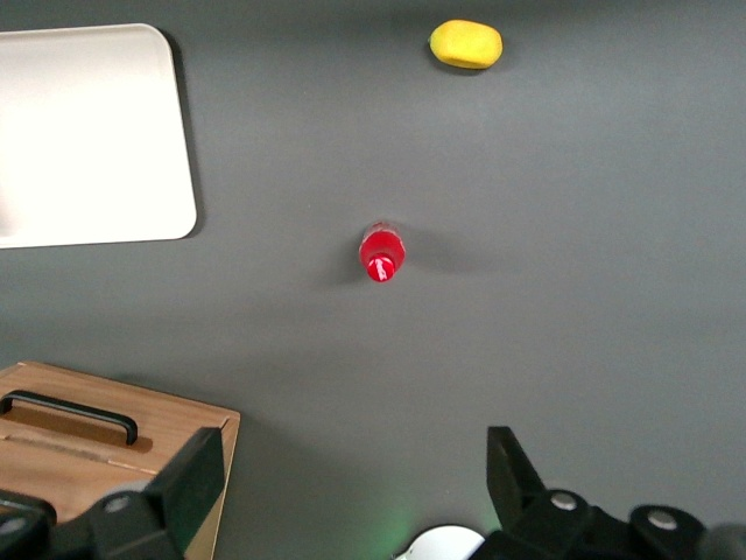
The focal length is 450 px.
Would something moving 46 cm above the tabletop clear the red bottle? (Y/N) Y
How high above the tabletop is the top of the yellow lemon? Measured up from the tabletop, the highest point of the yellow lemon is at 4.7 cm.
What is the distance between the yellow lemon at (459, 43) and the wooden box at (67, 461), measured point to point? In the real scene, the yellow lemon at (459, 43) and the wooden box at (67, 461) are separated by 65.0 cm, point to point.
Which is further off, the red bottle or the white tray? Between the red bottle and the white tray, the one lying at greater depth is the white tray.
